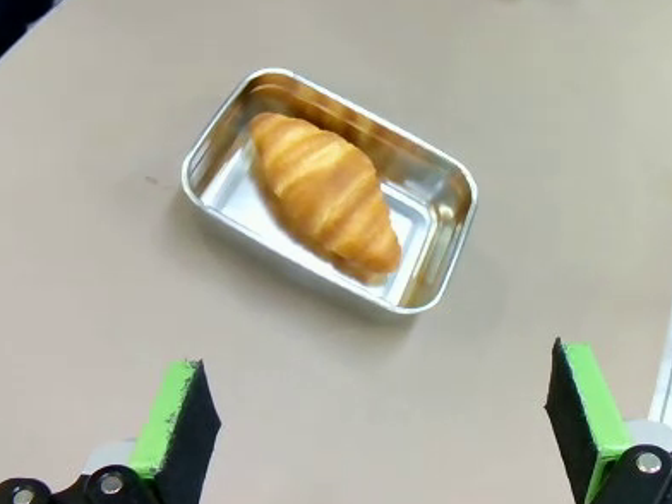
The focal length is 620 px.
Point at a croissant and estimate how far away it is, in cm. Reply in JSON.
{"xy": [321, 180], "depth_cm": 41.7}
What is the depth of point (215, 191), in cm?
42.8
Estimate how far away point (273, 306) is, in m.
0.409
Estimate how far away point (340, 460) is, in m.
0.372
